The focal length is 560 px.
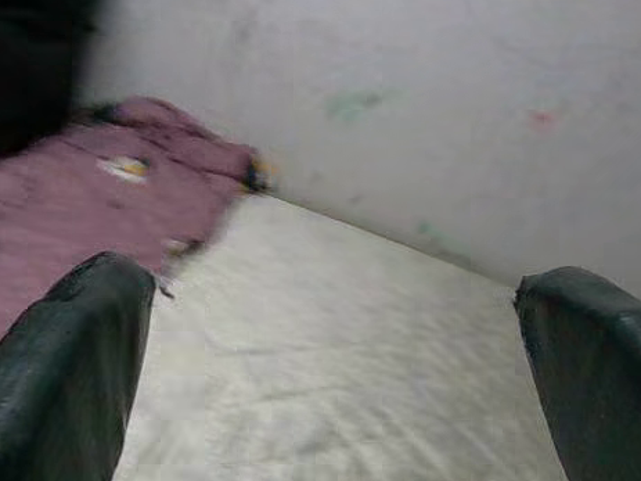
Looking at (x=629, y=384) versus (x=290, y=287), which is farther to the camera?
(x=290, y=287)

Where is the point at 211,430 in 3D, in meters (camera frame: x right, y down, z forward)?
(-0.126, 0.218, 0.635)

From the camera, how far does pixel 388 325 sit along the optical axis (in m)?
1.011

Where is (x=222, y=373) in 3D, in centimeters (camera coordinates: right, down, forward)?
(-13.0, 17.6, 73.5)

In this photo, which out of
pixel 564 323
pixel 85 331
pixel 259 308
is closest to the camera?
pixel 85 331

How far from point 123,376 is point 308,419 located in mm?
656

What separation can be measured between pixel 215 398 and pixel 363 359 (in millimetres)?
275

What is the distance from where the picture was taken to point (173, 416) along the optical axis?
636mm

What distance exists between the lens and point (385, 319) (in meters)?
1.024

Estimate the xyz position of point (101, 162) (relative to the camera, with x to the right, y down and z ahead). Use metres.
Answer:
(-0.460, -0.163, 1.164)

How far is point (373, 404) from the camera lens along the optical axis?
2.566 feet

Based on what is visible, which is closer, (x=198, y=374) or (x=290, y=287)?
(x=198, y=374)

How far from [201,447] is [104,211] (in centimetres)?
54.7

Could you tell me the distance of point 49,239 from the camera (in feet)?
2.837

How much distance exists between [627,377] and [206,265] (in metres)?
0.956

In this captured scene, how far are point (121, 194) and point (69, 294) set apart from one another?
1063 millimetres

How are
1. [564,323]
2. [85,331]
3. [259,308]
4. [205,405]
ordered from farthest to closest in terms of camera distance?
1. [259,308]
2. [205,405]
3. [564,323]
4. [85,331]

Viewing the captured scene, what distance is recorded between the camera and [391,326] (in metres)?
1.008

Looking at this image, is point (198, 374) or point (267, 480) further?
point (198, 374)

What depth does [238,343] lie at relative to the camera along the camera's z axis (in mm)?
810

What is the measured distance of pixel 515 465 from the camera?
762 millimetres

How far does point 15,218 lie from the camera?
0.893m

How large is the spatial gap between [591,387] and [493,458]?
759 millimetres
